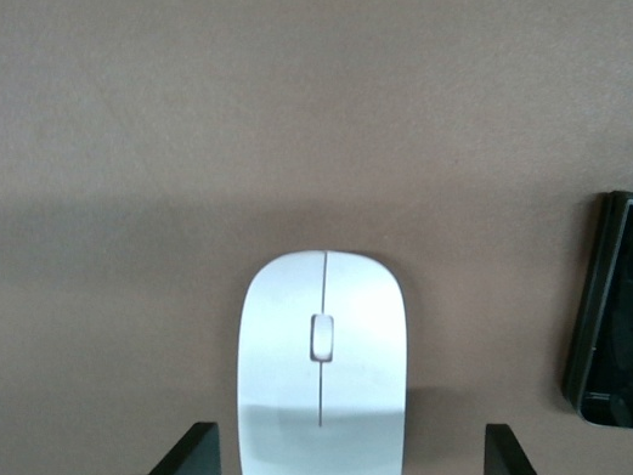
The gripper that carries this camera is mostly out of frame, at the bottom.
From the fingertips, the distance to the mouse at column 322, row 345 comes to 43 mm.
